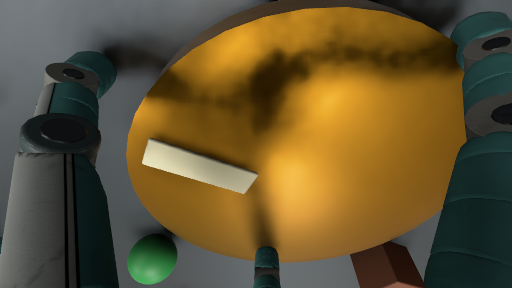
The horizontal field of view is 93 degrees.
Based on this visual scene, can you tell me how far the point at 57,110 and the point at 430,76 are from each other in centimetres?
16.0

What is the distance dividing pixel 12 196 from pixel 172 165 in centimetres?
8.1

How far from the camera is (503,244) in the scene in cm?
5.2

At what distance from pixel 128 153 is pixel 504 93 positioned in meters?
0.175

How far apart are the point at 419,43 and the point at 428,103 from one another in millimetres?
34

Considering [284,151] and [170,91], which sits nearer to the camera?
[170,91]

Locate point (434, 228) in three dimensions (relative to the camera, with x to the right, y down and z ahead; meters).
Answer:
(0.204, 0.096, 0.277)

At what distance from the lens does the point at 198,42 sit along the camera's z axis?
0.375 ft

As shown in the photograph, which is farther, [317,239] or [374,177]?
[317,239]

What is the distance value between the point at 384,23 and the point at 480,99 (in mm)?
47

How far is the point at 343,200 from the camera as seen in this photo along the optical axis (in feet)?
0.579

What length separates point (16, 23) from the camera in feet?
0.429

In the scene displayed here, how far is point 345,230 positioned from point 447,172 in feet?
0.285

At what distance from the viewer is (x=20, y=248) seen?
2.21 inches

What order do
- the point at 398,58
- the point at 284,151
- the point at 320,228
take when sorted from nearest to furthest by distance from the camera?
the point at 398,58 < the point at 284,151 < the point at 320,228

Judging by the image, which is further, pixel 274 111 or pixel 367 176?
pixel 367 176

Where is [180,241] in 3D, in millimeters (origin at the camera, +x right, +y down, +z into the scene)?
(-89, 115, 288)

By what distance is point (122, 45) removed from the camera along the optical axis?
13.9 centimetres

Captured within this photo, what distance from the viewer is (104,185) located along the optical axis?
0.720ft

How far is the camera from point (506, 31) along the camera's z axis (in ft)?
0.312

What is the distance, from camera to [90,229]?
64 millimetres

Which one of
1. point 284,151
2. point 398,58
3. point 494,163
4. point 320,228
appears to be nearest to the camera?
point 494,163

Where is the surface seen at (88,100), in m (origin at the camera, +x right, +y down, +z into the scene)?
(-0.071, -0.018, 0.103)
